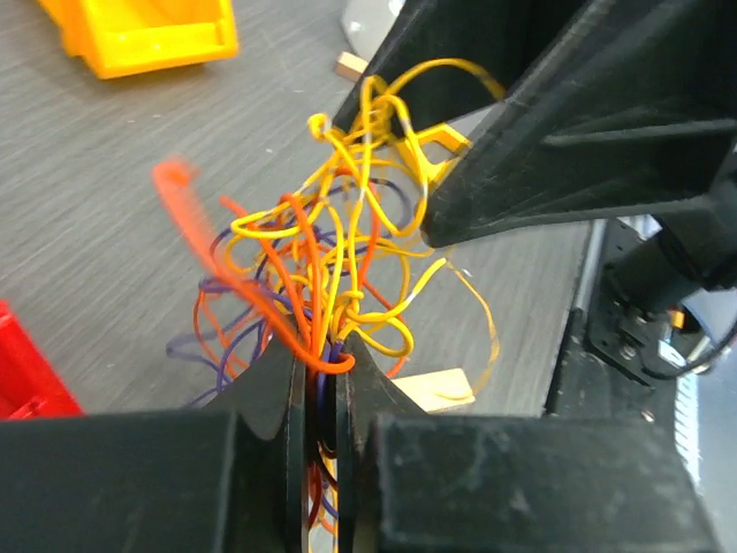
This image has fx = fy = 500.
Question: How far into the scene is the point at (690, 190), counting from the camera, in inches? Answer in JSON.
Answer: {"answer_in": 5.5}

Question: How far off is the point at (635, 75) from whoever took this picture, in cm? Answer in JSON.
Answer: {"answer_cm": 12.2}

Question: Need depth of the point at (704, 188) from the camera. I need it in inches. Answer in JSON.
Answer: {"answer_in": 5.5}

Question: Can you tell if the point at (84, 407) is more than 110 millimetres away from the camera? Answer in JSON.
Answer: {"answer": true}

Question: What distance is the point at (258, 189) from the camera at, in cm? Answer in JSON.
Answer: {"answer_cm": 38.2}

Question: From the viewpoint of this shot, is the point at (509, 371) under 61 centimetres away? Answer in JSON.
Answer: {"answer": true}

